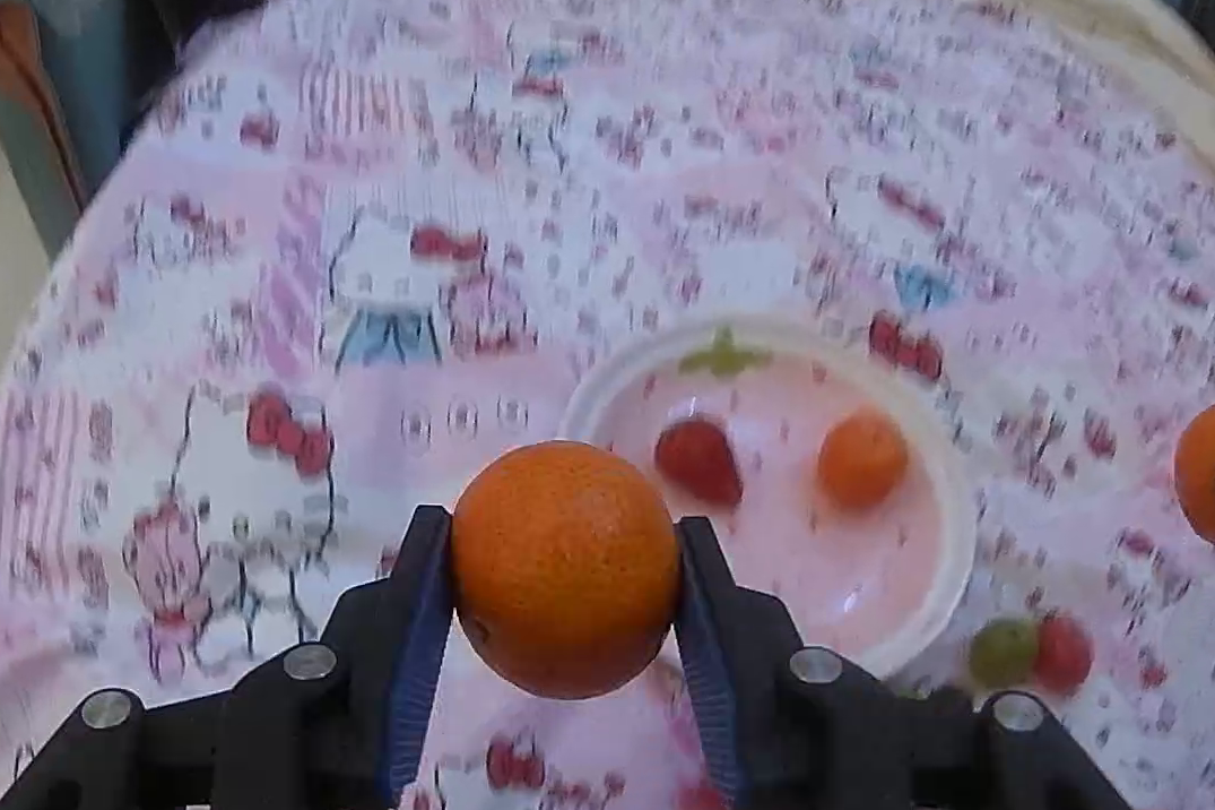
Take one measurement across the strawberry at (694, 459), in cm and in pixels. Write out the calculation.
Actual span ≈ 4.0 cm
Edge pixels: (682, 421), (709, 505)
Span in pixels = √((709 - 682)² + (505 - 421)²) = 88 px
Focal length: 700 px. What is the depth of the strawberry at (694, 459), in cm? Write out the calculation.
Depth = focal length · actual span / span in pixels = 700 · 4.0 / 88 = 31.8 cm
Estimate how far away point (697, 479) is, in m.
0.298
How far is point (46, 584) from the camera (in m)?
0.231
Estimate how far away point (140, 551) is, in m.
0.248
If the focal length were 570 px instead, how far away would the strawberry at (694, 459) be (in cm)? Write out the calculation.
Depth = focal length · actual span / span in pixels = 570 · 4.0 / 88 = 25.9 cm
